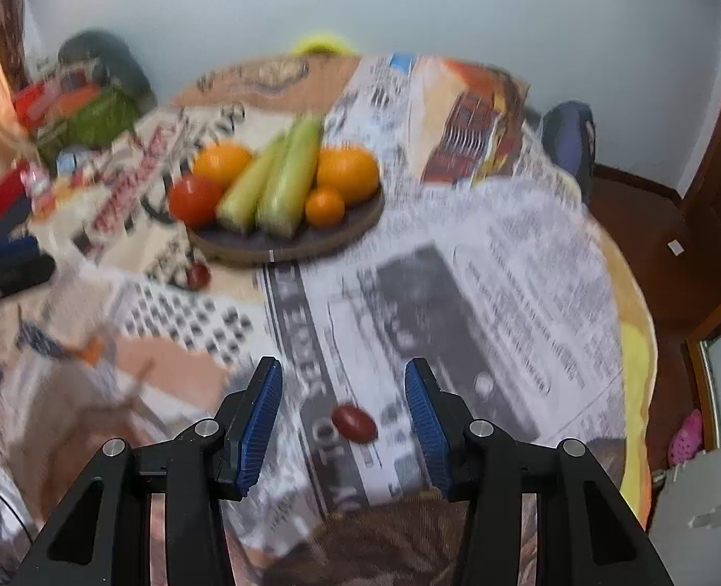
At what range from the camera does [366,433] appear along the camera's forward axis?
17.2 centimetres

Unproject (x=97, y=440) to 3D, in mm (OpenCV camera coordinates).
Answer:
(-179, 104, 150)

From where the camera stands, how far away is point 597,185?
1260mm

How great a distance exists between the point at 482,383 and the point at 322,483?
0.382ft

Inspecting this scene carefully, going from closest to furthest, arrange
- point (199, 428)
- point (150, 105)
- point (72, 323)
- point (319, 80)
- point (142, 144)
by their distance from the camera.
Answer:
1. point (199, 428)
2. point (72, 323)
3. point (142, 144)
4. point (319, 80)
5. point (150, 105)

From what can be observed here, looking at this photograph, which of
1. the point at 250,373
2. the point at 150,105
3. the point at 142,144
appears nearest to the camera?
the point at 250,373

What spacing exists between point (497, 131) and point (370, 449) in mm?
412

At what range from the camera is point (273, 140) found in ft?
0.931

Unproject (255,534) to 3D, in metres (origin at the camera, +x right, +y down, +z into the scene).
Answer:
(-0.056, 0.135, 0.136)

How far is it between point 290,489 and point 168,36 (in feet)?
5.554

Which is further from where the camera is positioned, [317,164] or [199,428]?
[317,164]

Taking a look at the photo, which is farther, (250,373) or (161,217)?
(161,217)

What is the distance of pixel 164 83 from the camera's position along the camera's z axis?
111.7 cm

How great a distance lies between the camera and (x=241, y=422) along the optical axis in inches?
3.06

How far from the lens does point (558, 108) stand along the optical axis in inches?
39.44

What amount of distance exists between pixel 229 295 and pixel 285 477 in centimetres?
14.1

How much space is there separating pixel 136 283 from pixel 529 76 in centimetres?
149.7

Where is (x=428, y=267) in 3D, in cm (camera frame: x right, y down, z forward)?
(5.3, -2.0, 24.9)

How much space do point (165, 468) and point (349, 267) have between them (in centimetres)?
20.5

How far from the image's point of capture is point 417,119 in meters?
0.376

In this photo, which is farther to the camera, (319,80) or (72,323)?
(319,80)

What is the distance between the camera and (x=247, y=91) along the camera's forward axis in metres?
0.456

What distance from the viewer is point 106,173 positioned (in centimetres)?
34.0
